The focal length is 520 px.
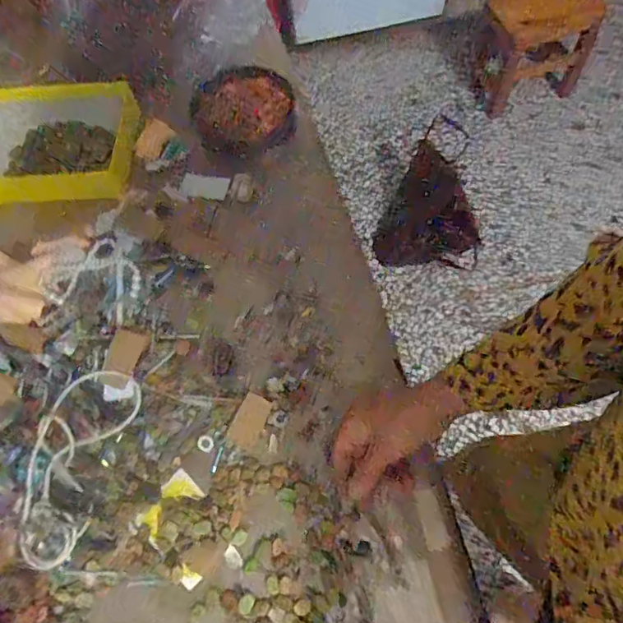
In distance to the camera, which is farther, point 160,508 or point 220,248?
point 220,248

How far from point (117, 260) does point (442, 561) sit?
458mm

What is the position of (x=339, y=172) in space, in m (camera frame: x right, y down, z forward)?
(0.085, -0.418, 1.558)

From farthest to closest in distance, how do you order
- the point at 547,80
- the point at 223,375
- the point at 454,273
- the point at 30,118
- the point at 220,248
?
the point at 547,80, the point at 454,273, the point at 30,118, the point at 220,248, the point at 223,375

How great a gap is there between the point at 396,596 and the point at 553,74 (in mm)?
1740

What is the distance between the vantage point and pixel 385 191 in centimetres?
153.5

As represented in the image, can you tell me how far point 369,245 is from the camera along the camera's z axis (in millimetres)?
1445

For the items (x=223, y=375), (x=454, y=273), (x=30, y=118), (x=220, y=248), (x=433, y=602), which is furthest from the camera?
(x=454, y=273)

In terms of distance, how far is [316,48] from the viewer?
5.555 feet

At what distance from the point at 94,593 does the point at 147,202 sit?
0.429 m

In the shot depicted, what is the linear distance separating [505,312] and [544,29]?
943 mm

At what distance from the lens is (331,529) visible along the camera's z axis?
476mm

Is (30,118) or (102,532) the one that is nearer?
(102,532)

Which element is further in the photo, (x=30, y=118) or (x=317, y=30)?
(x=317, y=30)

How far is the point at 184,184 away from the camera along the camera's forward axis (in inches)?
25.75

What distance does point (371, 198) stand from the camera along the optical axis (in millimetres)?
1519

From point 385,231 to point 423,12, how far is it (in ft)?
2.530

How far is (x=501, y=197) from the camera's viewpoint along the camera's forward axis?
1.510 metres

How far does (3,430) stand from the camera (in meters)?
0.512

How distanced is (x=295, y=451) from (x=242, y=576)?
11.8cm

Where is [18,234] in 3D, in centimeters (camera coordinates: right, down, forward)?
(-39.4, -10.3, 69.7)

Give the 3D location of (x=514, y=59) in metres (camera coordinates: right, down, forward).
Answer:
(0.651, -0.810, 1.669)

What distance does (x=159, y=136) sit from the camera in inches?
26.38
